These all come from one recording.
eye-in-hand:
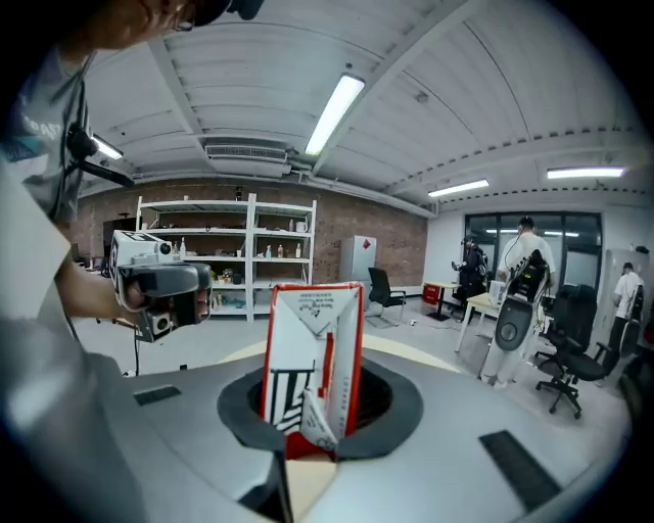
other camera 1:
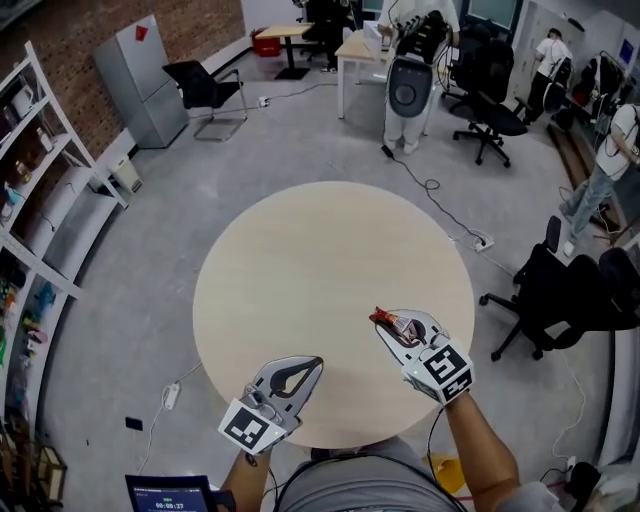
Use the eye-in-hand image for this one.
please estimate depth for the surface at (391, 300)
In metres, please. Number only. 2.42
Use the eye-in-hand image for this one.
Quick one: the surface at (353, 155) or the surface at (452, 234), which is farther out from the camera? surface at (452, 234)
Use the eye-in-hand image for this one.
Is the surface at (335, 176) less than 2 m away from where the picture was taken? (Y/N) N
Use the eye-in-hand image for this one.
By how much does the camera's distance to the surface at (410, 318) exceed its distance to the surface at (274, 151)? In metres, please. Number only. 0.85
